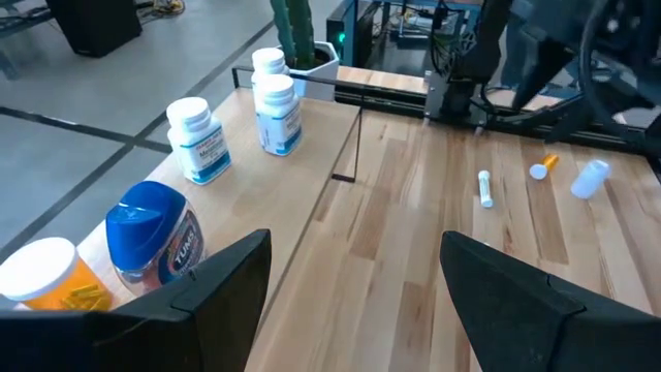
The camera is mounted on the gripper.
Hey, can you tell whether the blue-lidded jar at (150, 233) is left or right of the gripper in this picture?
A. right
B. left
B

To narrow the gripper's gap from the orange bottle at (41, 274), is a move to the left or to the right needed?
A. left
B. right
A

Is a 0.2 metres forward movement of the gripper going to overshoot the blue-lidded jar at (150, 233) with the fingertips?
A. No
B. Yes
B

